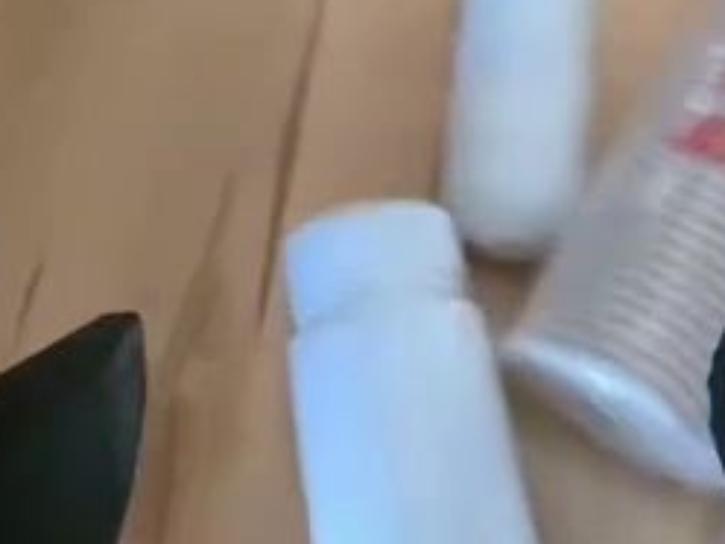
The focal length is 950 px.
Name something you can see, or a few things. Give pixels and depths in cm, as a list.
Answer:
- small white bottle (401, 408): 18.3 cm

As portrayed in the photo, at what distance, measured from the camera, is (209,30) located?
252 mm

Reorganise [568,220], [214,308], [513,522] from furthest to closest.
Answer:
[214,308] > [568,220] > [513,522]

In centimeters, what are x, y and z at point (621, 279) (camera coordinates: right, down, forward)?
(4.8, 0.1, 17.7)

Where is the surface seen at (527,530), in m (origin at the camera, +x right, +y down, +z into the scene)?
(0.029, 0.046, 0.174)

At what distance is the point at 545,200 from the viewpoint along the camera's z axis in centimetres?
20.2

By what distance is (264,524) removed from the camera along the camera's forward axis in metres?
0.210

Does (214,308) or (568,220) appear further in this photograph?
(214,308)

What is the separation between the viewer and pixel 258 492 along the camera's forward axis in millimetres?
213

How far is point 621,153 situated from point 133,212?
0.391ft

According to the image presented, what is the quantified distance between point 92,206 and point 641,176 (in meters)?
0.134

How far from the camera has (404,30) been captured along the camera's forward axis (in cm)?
24.7

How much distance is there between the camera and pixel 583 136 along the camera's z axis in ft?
0.692

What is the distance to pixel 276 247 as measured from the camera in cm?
23.0

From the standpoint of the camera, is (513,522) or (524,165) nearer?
(513,522)

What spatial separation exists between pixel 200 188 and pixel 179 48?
42mm

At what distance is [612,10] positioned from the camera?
245 mm

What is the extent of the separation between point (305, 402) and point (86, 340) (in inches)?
3.83
